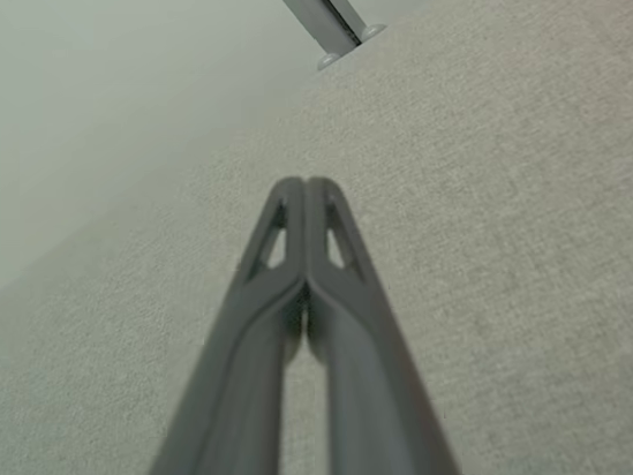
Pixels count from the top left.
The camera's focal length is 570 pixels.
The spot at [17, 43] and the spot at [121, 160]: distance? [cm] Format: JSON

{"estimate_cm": 21.8}

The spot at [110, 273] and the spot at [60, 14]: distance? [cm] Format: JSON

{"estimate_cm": 43.7}

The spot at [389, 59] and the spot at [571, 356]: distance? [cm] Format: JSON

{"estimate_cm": 25.1}

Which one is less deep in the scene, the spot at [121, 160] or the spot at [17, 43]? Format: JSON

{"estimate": "spot at [17, 43]"}

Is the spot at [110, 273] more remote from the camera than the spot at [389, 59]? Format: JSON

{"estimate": true}

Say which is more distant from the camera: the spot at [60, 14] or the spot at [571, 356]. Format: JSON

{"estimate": "spot at [60, 14]"}

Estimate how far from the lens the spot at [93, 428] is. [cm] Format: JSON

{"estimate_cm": 31.7}

